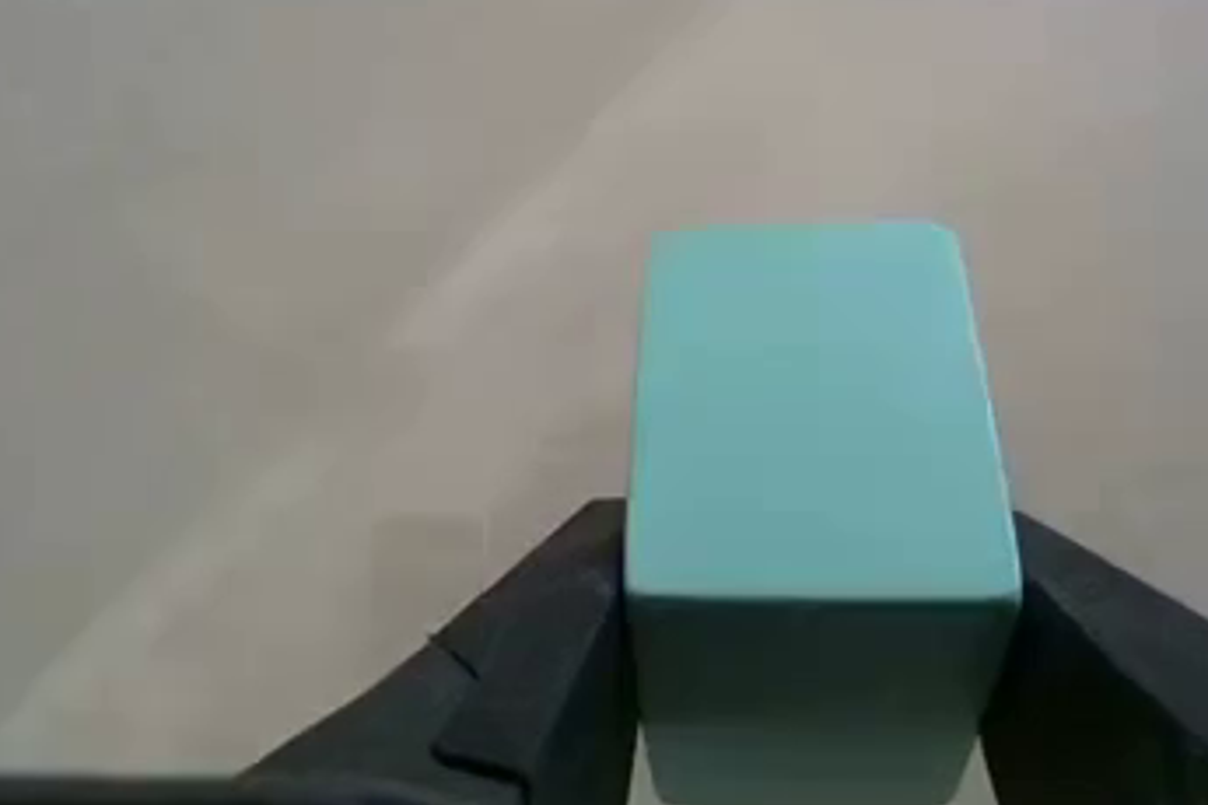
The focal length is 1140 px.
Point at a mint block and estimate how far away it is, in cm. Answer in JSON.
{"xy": [810, 484], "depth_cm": 8.9}
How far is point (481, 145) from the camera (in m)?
0.216
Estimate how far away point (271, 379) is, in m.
0.212
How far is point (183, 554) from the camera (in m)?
0.210
